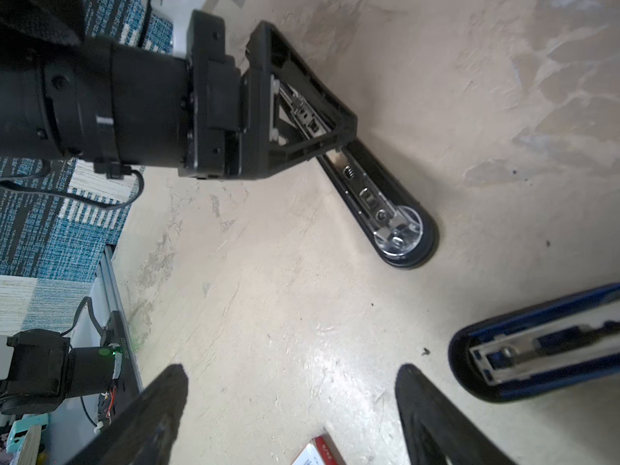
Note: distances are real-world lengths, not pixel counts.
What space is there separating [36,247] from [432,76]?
2.470ft

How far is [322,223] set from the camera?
0.704ft

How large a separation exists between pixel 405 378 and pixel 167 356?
326 millimetres

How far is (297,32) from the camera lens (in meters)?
0.29

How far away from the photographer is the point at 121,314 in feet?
1.48

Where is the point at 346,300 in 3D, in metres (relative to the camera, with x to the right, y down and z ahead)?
(0.025, 0.044, 0.188)

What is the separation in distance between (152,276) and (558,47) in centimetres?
47.7

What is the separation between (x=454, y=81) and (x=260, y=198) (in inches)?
7.06

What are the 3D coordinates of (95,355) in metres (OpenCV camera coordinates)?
(-0.317, 0.170, 0.370)

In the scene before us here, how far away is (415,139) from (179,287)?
31.4 cm

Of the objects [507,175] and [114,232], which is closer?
[507,175]

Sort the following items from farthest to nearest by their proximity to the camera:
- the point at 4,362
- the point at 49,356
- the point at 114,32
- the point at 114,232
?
the point at 114,232 > the point at 114,32 > the point at 49,356 > the point at 4,362

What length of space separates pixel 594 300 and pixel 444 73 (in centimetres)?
14.0

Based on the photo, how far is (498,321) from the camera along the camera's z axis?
0.12 m

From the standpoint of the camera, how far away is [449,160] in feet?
0.54

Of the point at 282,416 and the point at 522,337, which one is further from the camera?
the point at 282,416

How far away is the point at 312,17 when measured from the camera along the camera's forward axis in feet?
0.91

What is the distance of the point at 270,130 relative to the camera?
0.413ft

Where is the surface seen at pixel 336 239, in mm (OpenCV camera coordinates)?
(19, 5, 203)

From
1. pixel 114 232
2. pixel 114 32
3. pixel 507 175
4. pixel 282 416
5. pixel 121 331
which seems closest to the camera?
pixel 507 175

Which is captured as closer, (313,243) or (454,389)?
(454,389)

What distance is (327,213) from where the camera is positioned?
213 mm

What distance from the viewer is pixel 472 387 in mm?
116
